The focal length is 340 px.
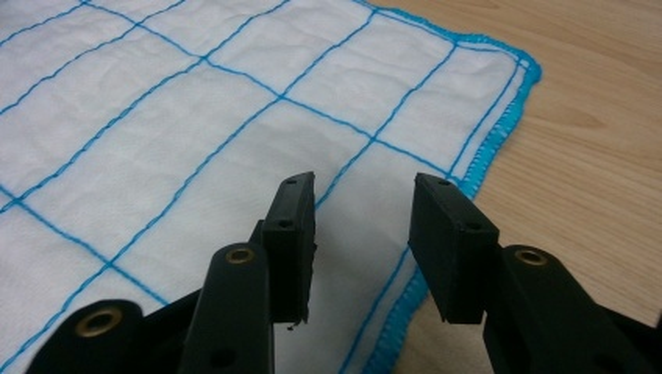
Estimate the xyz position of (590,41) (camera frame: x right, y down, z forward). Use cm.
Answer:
(14.1, -7.9, 18.2)

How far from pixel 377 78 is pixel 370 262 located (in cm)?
9.2

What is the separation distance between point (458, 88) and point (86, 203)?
0.544 feet

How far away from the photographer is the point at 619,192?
0.439ft

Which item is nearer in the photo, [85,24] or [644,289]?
[644,289]

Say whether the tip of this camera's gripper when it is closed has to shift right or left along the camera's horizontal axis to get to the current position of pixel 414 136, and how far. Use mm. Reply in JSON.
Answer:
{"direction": "right", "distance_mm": 27}

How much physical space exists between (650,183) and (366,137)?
116 millimetres

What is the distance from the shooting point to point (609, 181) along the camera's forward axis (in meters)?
0.136

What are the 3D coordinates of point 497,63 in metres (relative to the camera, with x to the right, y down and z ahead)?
(0.085, -0.063, 0.171)

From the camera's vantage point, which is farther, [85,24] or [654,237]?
[85,24]

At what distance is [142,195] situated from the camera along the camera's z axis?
12.9cm

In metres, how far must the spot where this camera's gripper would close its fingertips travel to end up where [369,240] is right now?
0.017

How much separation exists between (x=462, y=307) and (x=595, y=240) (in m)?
0.083

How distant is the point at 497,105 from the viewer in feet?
0.514

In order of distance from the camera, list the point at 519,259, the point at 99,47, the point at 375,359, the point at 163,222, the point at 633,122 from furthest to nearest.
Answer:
the point at 99,47 > the point at 633,122 > the point at 163,222 > the point at 375,359 > the point at 519,259

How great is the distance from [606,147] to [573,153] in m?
0.016

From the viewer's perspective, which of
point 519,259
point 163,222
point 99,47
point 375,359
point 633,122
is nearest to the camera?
point 519,259

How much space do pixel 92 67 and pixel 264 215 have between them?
123mm

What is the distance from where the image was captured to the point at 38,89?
0.518 feet

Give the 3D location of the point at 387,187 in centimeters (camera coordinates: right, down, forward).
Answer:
(2.3, 0.0, 13.3)

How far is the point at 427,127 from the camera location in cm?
14.9

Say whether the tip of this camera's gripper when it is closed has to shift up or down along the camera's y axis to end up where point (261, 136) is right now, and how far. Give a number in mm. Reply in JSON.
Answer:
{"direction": "up", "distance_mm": 28}

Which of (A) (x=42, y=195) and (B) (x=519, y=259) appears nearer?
(B) (x=519, y=259)

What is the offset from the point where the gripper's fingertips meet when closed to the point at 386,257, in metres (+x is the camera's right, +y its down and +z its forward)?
(0.011, 0.018, 0.006)

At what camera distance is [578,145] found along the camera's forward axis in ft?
0.476

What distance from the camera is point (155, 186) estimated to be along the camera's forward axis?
0.131 metres

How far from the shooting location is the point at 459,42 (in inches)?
7.03
